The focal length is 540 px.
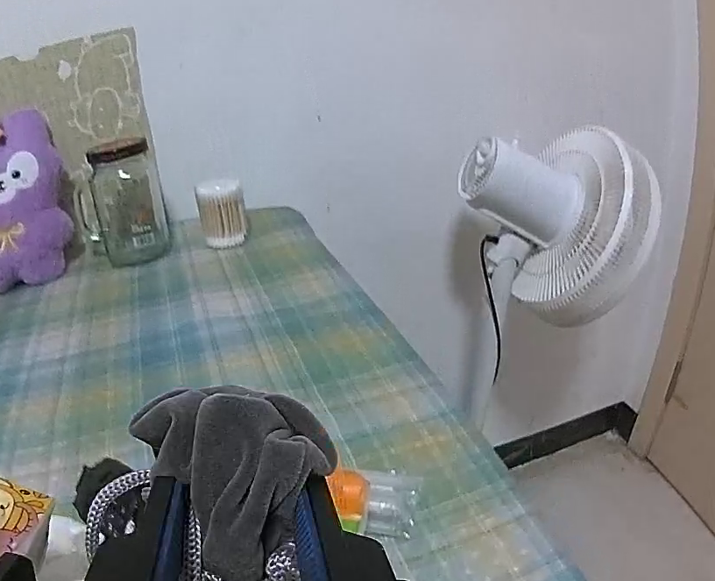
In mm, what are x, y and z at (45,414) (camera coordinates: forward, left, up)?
(346, 231, -90)

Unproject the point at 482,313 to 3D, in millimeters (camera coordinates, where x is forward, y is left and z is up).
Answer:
(977, -231, -37)

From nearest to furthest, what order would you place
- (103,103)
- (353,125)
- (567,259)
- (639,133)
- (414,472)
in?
(414,472), (103,103), (567,259), (353,125), (639,133)

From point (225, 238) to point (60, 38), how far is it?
0.34 meters

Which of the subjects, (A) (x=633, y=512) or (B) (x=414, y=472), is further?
(A) (x=633, y=512)

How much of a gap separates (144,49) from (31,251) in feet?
0.96

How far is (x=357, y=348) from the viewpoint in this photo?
16.55 inches

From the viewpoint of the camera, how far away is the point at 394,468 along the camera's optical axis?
30.4cm

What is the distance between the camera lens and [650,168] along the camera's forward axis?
64.5 cm

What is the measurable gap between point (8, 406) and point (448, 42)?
28.98 inches

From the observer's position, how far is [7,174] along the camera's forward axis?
1.722ft

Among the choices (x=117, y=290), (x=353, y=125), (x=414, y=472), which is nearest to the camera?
(x=414, y=472)

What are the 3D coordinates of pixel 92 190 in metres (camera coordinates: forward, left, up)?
(0.551, 0.292, 0.120)

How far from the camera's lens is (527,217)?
68.5cm

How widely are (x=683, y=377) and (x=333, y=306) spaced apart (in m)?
1.03

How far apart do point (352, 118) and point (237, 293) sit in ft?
1.17

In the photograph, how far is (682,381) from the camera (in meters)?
1.11

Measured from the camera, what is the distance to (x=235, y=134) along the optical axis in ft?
2.27

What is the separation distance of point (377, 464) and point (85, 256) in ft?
1.64

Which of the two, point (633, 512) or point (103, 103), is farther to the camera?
point (633, 512)

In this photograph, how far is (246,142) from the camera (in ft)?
2.31

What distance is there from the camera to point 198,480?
107 mm

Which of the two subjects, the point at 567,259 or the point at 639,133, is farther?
the point at 639,133
